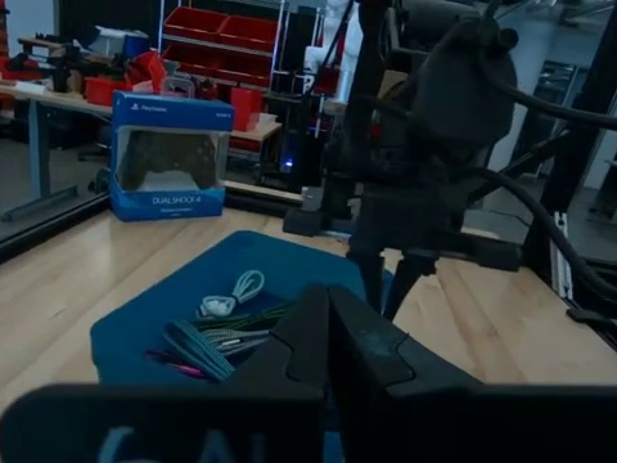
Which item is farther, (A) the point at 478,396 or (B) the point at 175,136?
(B) the point at 175,136

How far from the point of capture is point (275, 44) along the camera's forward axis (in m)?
4.06

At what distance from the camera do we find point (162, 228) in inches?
24.25

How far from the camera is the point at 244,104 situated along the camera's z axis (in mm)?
2187

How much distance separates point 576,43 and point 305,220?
5557mm

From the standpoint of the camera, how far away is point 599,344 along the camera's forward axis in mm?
523

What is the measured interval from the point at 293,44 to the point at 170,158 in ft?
12.61

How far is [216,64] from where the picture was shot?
165.15 inches

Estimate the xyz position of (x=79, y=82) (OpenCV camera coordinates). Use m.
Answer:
(-1.367, -0.884, 2.418)

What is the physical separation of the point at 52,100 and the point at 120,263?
2179 mm

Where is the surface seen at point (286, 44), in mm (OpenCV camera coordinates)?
(-224, -1832, 4081)

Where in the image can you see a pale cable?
(238, 295)

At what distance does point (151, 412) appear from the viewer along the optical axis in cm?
3.3

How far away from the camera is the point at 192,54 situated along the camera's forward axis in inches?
167.38

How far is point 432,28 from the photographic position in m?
0.33

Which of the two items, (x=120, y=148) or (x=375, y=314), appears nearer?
(x=375, y=314)

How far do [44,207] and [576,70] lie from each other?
5390 mm

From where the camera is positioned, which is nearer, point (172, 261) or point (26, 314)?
point (26, 314)
